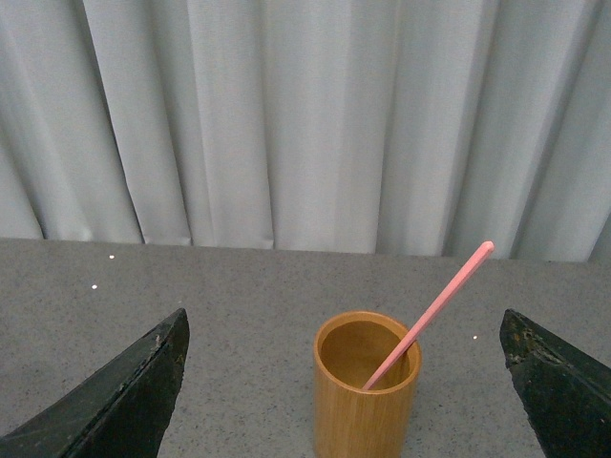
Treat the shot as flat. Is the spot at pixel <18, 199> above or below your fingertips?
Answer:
above
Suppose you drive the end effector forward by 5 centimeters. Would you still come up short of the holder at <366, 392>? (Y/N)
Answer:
Y
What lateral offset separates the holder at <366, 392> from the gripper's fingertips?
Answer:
right by 1.3 inches
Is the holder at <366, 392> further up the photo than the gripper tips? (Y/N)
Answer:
N
